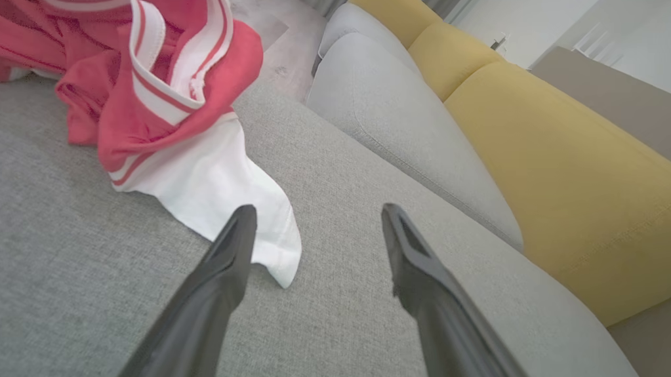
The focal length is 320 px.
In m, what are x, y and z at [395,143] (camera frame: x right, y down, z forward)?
(0.120, -0.090, 0.648)

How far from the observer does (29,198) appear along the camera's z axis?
13.2cm

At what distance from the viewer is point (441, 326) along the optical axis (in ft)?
0.225

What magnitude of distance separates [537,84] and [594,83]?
0.363 meters

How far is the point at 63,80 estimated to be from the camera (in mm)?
153

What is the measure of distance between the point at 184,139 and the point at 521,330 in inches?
13.70

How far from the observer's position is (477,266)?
36.5cm

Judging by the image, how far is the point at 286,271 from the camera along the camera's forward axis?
0.599 feet

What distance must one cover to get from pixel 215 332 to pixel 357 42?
4.488 feet

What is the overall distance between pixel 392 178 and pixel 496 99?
1.133 meters

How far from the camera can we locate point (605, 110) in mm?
1240

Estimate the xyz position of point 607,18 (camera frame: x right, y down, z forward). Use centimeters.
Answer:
(135.0, -84.4, 159.9)

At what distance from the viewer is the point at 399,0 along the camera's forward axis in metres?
2.489

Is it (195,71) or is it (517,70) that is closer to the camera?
(195,71)

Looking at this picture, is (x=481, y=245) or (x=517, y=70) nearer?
(x=481, y=245)

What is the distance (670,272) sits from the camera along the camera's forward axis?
72.3 cm

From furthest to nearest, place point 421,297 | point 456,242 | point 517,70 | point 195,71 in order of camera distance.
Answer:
point 517,70, point 456,242, point 195,71, point 421,297

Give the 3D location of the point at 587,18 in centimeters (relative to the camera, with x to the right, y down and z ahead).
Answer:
(125.5, -84.8, 161.1)

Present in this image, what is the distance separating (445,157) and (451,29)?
6.107 ft

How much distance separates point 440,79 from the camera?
1819 millimetres

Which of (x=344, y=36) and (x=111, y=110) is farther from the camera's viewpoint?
(x=344, y=36)

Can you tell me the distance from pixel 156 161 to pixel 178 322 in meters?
0.124

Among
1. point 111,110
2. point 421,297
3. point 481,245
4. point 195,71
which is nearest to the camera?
point 421,297
